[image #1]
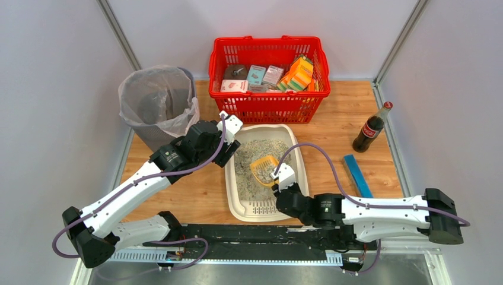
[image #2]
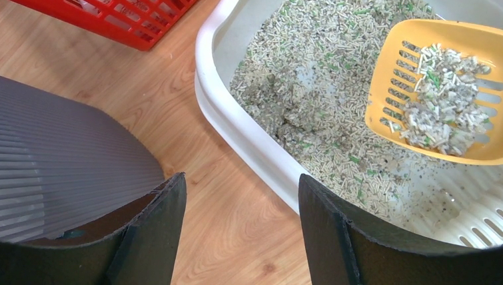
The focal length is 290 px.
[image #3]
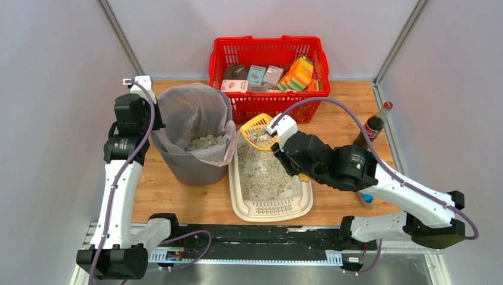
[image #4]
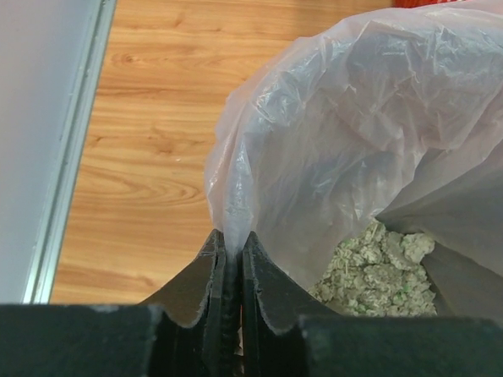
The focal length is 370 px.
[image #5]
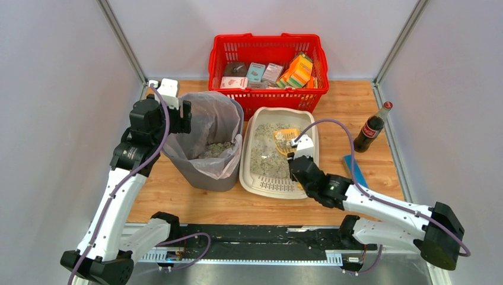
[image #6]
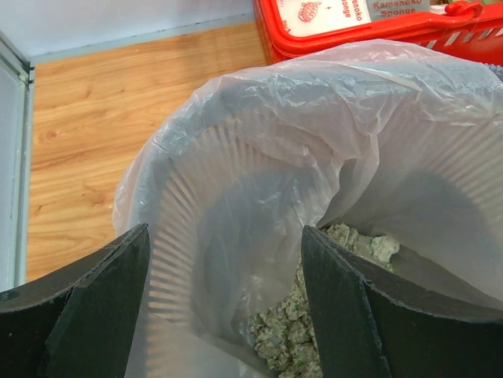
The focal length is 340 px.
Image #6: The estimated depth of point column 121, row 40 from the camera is five hundred eighty millimetres.
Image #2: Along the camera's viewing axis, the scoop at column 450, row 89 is two hundred twenty-five millimetres out.
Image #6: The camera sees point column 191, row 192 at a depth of two hundred nine millimetres.
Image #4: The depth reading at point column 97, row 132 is four hundred seventy millimetres.
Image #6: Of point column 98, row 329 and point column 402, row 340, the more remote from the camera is point column 98, row 329.
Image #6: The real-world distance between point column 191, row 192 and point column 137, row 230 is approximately eighty-one millimetres.
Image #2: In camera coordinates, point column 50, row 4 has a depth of two hundred twenty-eight millimetres.
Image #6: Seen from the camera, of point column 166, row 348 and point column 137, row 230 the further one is point column 166, row 348.
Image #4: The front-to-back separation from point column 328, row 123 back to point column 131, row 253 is two hundred forty-seven millimetres.
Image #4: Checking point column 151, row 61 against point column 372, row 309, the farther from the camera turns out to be point column 151, row 61.
